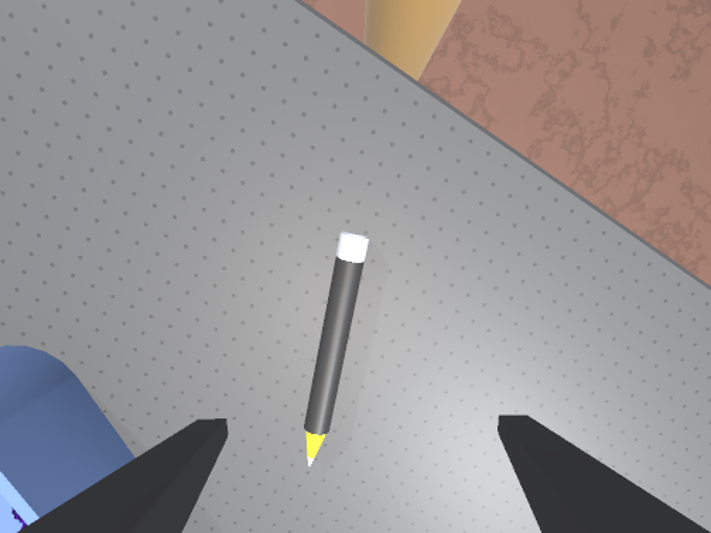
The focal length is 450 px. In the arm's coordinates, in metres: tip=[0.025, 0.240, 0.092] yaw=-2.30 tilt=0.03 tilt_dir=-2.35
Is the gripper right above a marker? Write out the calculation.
Marker: at (334, 337)
Spot straight below the gripper: (360, 335)
Gap right in the picture ≈ -0.011 m
Gap up in the picture ≈ 0.003 m
Picture right, in the arm's axes = (cos(yaw), sin(yaw)) = (cos(-2.30), sin(-2.30)) = (-0.666, -0.746)
Picture up, in the arm's axes = (-sin(yaw), cos(yaw)) = (0.746, -0.666)
Move = gap right × picture right + gap up × picture up = -0.011 × (-0.666, -0.746) + 0.003 × (0.746, -0.666) = (0.010, 0.006) m
New position = tip + move = (0.025, 0.240) + (0.010, 0.006) = (0.035, 0.246) m
Length of the move = √(0.010² + 0.006²) = 0.012 m
Lined up (within 0.02 m)? 0.012 < 0.02, so yes
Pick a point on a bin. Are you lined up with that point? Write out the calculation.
Bin: at (13, 443)
Spot straight below the gripper: (360, 335)
Gap right in the picture ≈ -0.125 m
Gap up in the picture ≈ -0.023 m
Picture right, in the arm's axes = (cos(yaw), sin(yaw)) = (cos(-2.30), sin(-2.30)) = (-0.666, -0.746)
Picture up, in the arm's axes = (-sin(yaw), cos(yaw)) = (0.746, -0.666)
Move = gap right × picture right + gap up × picture up = -0.125 × (-0.666, -0.746) + (-0.023) × (0.746, -0.666) = (0.066, 0.109) m
New position = tip + move = (0.025, 0.240) + (0.066, 0.109) = (0.091, 0.349) m
Length of the move = √(0.066² + 0.109²) = 0.127 m
Lined up (within 0.02 m)? 0.127 ≥ 0.02, so no
